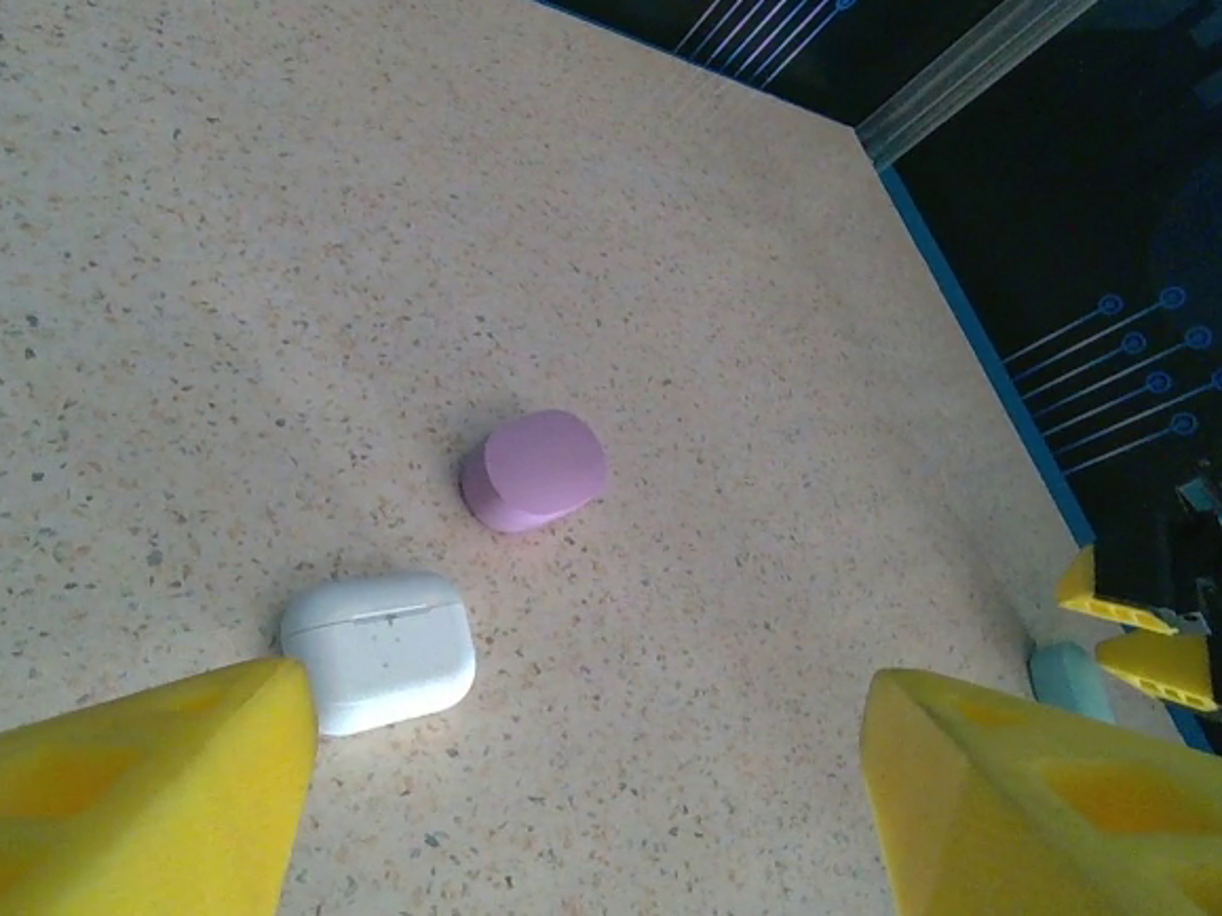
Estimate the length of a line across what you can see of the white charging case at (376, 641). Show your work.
Actual size: about 4.3 cm
Edge pixels: (361, 579), (396, 720)
Size in pixels = sqrt((396 - 361)^2 + (720 - 579)^2) = 145 px
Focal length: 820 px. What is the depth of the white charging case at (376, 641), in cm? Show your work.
Depth = focal length * actual size / size in pixels = 820 * 4.3 / 145 = 24.3 cm
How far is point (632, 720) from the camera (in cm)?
31.0
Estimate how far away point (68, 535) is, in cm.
22.9
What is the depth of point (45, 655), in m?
0.212
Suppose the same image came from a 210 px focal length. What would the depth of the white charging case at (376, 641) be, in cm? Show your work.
Depth = focal length * actual size / size in pixels = 210 * 4.3 / 145 = 6.2 cm
